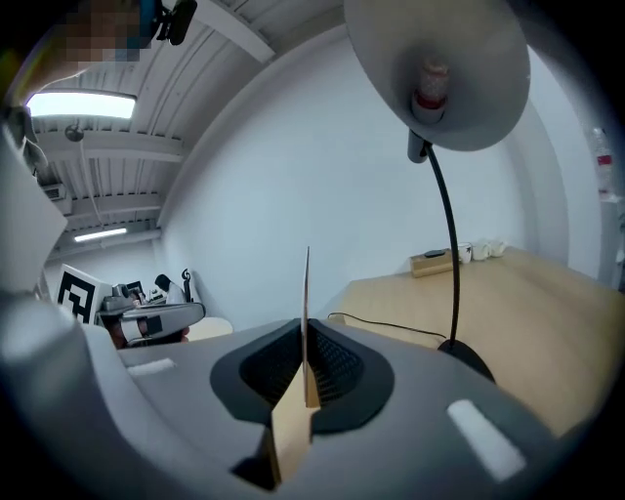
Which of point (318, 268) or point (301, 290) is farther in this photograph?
point (301, 290)

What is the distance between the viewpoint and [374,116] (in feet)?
2.139

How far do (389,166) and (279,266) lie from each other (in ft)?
3.339

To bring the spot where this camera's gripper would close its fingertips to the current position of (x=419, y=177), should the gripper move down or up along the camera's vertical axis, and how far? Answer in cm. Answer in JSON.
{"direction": "up", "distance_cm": 43.0}

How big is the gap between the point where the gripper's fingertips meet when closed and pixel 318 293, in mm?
986

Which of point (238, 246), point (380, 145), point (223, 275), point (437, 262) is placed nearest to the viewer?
point (437, 262)

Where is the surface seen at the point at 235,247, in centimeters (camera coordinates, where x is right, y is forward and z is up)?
(-74.6, 138.2, 0.6)

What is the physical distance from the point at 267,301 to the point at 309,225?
85.0cm

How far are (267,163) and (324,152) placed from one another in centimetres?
47.7

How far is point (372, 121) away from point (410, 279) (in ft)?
2.985

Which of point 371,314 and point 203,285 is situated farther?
point 203,285

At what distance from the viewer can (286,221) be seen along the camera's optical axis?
1054 millimetres

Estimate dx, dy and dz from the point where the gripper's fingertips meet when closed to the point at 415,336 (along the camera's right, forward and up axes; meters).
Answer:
(0.298, 0.215, -0.192)

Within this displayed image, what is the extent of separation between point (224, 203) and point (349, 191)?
1.234m

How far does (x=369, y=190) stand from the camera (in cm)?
77.2

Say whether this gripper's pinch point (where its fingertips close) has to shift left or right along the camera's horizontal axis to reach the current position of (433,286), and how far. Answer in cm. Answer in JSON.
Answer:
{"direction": "right", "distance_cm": 52.7}

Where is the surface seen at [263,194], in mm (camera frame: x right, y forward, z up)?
(-376, 1105, 424)

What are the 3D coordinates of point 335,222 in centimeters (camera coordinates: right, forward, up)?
(15.4, 89.7, 16.1)

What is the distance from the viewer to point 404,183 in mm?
679

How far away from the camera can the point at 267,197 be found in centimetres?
109.4

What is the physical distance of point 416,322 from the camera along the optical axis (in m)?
0.369

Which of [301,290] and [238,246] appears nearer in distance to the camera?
[301,290]

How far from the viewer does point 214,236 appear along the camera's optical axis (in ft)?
5.045

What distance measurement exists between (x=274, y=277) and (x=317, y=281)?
1.308 feet

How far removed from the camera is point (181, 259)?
2.236 meters

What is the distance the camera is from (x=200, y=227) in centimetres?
166.3

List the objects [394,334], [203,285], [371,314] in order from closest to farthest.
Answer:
[394,334]
[371,314]
[203,285]
